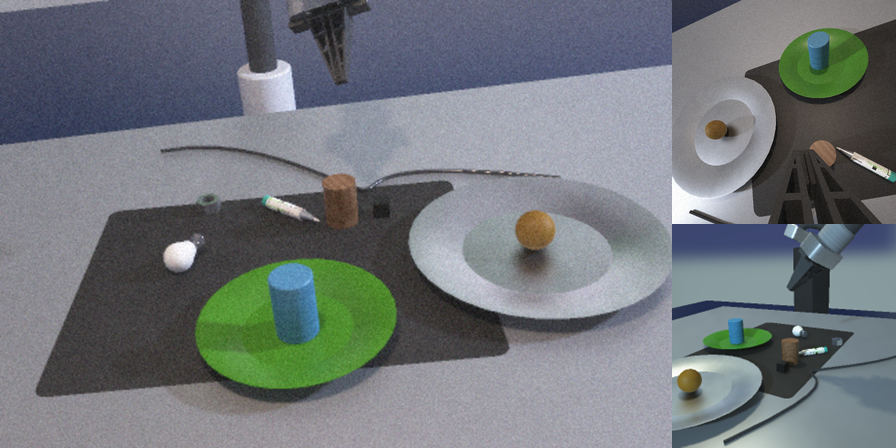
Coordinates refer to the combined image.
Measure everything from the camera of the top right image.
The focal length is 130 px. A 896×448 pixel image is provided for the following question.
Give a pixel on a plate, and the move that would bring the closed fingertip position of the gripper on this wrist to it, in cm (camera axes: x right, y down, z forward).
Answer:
(828, 78), offset (8.2, -9.8, 19.2)

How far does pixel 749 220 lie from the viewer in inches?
8.76

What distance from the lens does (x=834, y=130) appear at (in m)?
0.236

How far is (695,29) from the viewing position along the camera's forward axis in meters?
0.506

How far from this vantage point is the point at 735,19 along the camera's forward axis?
458 millimetres

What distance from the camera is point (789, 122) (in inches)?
10.46

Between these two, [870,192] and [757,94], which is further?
[757,94]

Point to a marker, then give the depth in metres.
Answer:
[870,165], 0.191 metres

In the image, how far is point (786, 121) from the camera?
0.269 m

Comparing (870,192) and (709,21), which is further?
(709,21)

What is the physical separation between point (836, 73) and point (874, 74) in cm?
7.0

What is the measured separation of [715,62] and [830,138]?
384 mm

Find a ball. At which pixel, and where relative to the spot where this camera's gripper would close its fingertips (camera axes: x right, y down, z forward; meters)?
(716,129), offset (-0.142, 0.007, 0.180)

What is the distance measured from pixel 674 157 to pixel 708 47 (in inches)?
13.30

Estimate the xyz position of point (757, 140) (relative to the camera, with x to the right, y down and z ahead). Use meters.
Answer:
(-0.050, 0.055, 0.260)

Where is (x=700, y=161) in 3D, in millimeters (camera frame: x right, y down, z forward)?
(-174, 104, 285)

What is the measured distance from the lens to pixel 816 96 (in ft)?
0.823

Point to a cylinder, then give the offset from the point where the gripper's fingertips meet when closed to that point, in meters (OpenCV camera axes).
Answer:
(825,151), offset (0.046, 0.027, 0.100)

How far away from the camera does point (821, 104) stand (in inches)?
10.30

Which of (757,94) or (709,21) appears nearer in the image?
(757,94)

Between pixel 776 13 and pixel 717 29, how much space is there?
21.1cm
